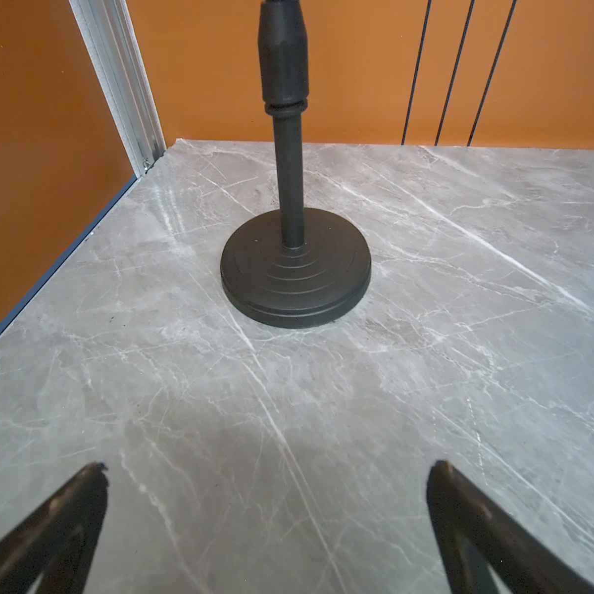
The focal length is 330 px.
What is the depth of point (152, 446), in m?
0.177
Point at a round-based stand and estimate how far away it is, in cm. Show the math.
Position in the image: (290, 287)
Edges: (221, 273), (370, 263)
Apparent size = √((370 - 221)² + (273 - 263)²) = 149 px
Physical size ≈ 10.6 cm
Distance from the camera = focal length × physical size / apparent size = 330 × 10.6 / 149 = 23.5 cm
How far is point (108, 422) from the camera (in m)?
0.188
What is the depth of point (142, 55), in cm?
39.9
